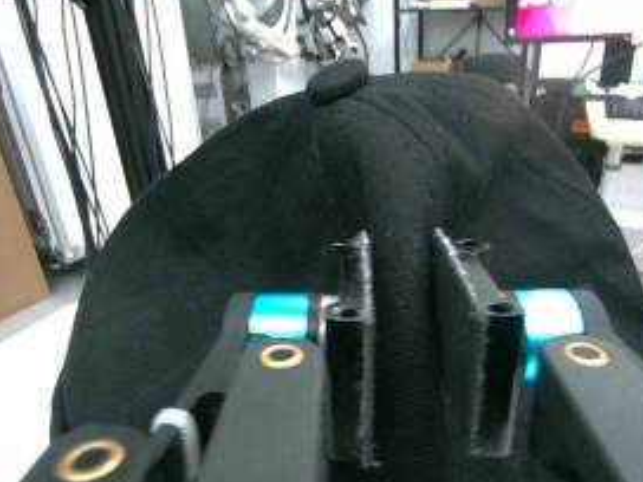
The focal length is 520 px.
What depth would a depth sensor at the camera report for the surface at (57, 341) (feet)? 1.8
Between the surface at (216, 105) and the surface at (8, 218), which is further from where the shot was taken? surface at (216, 105)
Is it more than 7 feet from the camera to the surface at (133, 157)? no
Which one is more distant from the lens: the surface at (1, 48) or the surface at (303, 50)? surface at (303, 50)
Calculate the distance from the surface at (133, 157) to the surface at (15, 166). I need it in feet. 2.6
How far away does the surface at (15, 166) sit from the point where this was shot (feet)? 6.1
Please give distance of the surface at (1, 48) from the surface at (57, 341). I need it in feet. 5.0
